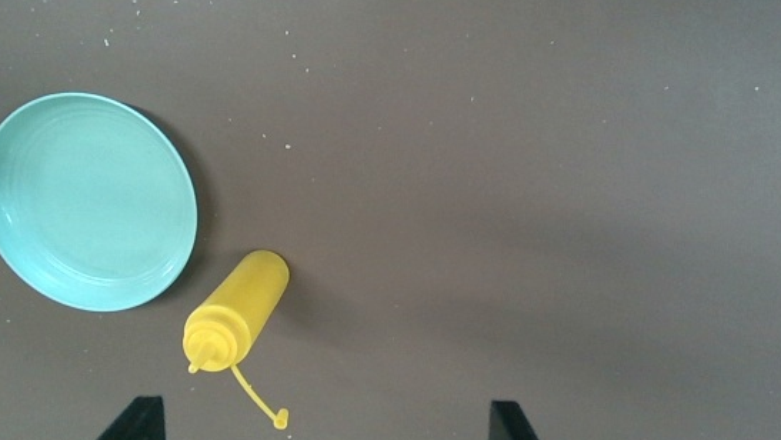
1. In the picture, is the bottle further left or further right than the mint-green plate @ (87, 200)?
Right
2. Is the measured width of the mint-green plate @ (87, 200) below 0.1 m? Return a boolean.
False
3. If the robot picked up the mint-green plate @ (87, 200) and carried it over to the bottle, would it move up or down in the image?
Down
